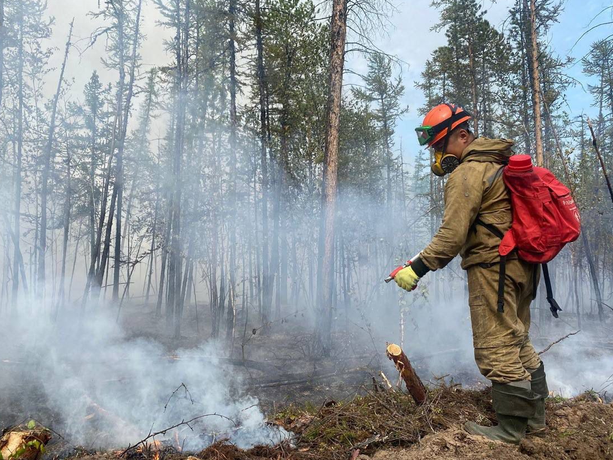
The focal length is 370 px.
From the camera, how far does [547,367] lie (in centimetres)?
802

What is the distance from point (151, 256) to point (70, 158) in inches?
379

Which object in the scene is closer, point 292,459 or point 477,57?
point 292,459

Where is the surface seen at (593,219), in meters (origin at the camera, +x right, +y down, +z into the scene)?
(16.74, -0.62, 21.79)

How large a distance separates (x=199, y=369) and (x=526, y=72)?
16.7 metres

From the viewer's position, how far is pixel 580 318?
16.6m

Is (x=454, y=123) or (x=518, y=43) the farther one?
(x=518, y=43)

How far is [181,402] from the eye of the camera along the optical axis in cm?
680

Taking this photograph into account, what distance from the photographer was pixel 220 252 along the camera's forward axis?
16451 mm

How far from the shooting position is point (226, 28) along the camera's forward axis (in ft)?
48.9

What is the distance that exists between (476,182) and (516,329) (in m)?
1.11

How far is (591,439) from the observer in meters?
2.58

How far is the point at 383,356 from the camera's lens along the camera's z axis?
11554mm

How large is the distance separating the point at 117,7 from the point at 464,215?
16.9 metres

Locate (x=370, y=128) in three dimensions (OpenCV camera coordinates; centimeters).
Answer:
(340, -541, 1968)

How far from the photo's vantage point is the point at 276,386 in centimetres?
843

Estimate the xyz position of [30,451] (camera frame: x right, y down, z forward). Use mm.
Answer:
(-2707, 2175, 3564)

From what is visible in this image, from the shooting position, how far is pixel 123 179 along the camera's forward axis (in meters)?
19.9

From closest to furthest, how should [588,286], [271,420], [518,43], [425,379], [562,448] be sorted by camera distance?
[562,448], [271,420], [425,379], [518,43], [588,286]

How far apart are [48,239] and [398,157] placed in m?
24.9

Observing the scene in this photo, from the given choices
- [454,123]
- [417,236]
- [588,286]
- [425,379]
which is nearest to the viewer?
[454,123]

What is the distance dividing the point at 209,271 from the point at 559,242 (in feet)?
45.3

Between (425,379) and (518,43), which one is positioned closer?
(425,379)
